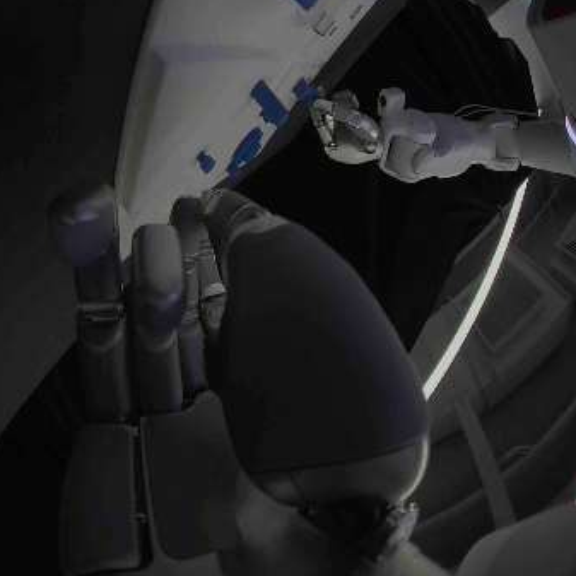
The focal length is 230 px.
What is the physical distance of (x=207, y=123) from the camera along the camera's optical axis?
0.488ft

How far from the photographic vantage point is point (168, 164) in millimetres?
141

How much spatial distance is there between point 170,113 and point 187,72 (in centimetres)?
2.2

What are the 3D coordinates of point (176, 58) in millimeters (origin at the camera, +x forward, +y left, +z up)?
(75, 49, 83)

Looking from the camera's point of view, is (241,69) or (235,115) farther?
(235,115)

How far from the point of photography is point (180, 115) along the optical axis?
10.8 centimetres

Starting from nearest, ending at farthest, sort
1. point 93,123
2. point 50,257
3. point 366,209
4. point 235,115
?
point 93,123, point 50,257, point 235,115, point 366,209

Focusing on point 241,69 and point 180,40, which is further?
point 241,69

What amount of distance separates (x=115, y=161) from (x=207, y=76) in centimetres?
7.4

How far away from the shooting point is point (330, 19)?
0.15 m

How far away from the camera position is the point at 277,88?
239mm

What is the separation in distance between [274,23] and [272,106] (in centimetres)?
5.7

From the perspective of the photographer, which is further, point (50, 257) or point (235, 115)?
point (235, 115)

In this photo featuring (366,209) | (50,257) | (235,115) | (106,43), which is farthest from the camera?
(366,209)

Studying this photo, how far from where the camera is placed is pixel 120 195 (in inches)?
4.98

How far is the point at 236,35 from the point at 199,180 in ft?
0.52

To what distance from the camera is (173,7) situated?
2.25 inches

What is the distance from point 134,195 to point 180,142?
0.04 meters

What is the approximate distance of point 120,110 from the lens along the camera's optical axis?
85mm

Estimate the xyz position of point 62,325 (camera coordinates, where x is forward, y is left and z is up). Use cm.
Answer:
(17.3, 23.9, -4.2)

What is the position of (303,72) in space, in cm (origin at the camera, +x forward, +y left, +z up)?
(26.7, -2.9, 23.9)

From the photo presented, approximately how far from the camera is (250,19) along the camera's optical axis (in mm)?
103

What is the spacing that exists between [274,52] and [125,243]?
210 millimetres
